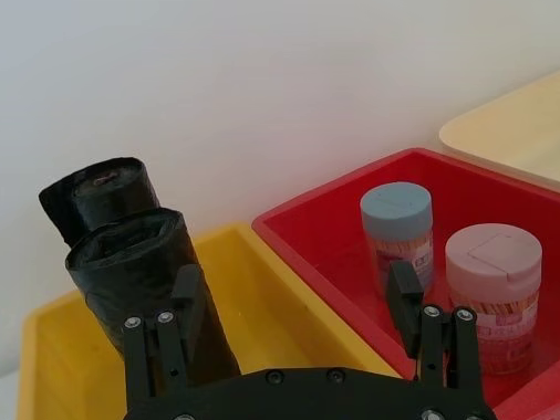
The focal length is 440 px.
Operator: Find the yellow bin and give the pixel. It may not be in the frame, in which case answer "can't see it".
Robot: (51, 397)
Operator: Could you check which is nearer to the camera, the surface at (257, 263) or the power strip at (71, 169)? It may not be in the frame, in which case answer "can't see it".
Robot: can't see it
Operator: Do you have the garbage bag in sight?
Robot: yes
